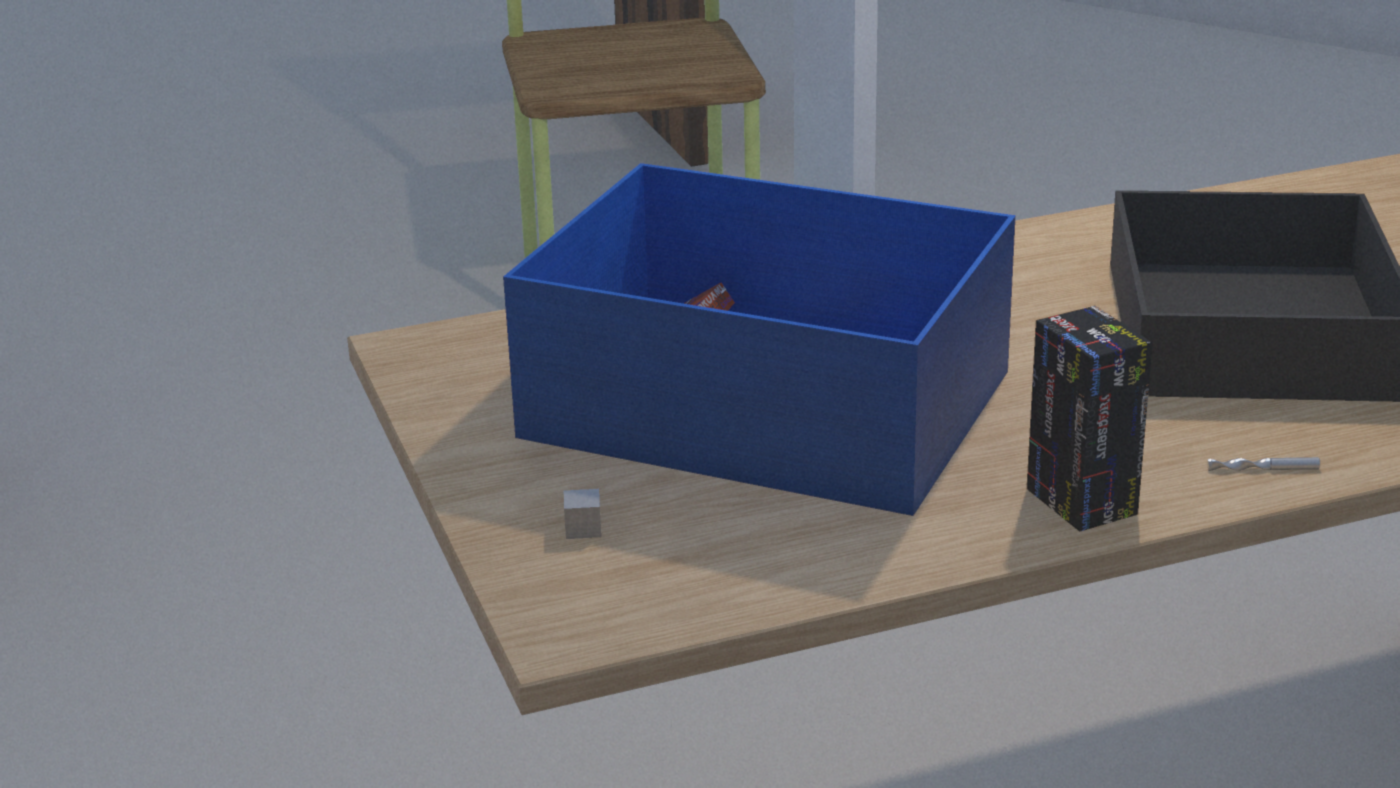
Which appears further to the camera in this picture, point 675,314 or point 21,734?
point 21,734

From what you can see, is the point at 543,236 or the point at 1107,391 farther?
the point at 543,236

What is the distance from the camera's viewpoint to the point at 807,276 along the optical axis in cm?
214.9

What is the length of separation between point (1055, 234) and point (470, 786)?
103.7 cm

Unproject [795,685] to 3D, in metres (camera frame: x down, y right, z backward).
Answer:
(0.403, 0.132, -2.904)

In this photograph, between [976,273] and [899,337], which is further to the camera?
[899,337]

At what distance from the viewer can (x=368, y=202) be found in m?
4.49

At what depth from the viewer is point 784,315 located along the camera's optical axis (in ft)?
7.16

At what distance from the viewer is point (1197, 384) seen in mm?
2045

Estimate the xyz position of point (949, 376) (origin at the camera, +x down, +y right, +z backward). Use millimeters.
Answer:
(-16, 226, -1902)

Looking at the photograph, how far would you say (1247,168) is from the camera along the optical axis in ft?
14.87

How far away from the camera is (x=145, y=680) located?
2.95 meters

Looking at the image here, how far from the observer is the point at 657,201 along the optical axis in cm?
218.2

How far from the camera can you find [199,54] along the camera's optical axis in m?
5.40

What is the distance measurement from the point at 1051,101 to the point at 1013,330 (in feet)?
9.36

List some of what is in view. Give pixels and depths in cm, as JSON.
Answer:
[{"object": "bin", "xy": [1259, 276], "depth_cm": 228.7}]

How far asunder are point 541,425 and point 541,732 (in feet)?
3.07

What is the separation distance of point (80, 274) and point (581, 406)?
250.9 centimetres
